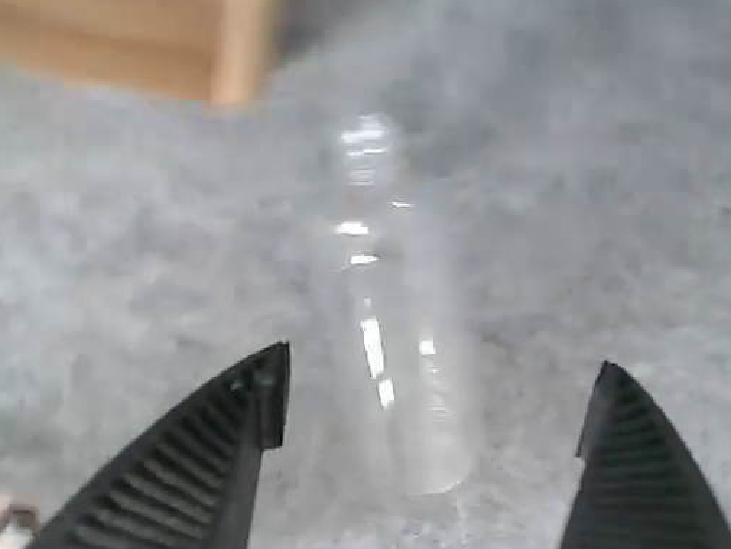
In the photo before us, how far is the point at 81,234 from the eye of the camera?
208mm

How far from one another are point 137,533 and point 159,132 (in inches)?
5.35

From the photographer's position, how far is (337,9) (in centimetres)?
17.8

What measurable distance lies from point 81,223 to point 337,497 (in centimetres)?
13.8

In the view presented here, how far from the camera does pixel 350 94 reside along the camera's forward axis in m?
0.188

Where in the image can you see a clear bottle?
[389, 334]

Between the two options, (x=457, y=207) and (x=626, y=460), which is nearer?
(x=626, y=460)

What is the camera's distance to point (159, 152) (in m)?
0.196

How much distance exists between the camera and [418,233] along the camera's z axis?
0.206 m

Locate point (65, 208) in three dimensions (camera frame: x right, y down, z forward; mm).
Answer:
(-95, -21, 204)

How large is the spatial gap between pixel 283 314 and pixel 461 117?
0.282 feet

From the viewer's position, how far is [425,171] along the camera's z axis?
0.197 metres

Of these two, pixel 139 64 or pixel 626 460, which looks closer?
pixel 626 460

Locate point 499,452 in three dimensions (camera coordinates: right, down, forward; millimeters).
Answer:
(49, 66, 243)

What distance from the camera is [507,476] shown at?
24.7 centimetres

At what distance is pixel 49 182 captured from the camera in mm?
201

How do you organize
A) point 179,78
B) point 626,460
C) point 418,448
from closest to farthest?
point 626,460 < point 179,78 < point 418,448

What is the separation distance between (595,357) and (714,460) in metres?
0.067
